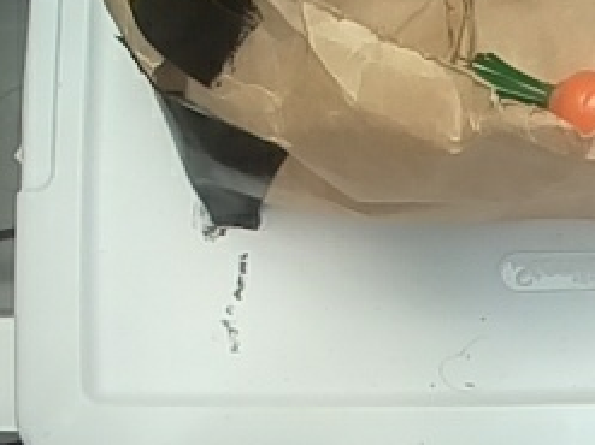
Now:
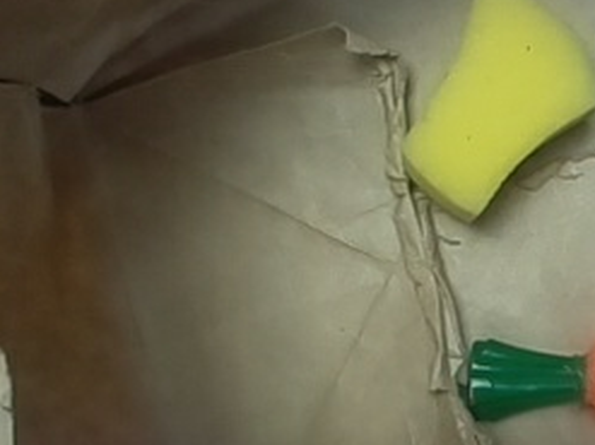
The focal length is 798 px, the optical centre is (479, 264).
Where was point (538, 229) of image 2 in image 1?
[547, 3]
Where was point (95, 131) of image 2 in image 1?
out of view
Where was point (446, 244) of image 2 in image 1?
out of view
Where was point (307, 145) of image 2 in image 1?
out of view
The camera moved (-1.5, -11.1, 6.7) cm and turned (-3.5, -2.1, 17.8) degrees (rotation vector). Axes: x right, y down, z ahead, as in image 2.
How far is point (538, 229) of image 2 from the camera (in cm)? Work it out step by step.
Match in image 1: (547, 3)
Lens distortion: small
With the camera's turn undone = (547, 3) rotated by (3.5, 2.1, -17.8) degrees = (485, -65)
Parallax in y = -65 - 229 = -294 px
Pixels from centre = -65 - 264 = -329 px
Depth = (focal length * move down - pixels from centre * move ahead) / parallax = (798 * (-11.1) - (-329) * 6.7) / (-294) = (-8857.8 - (-2204.3)) / (-294) = -6653.5 / (-294) = 22.6 cm
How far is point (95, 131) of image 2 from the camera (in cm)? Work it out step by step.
Match in image 1: out of view, so can't triangulate
Depth ~ 22.9 cm
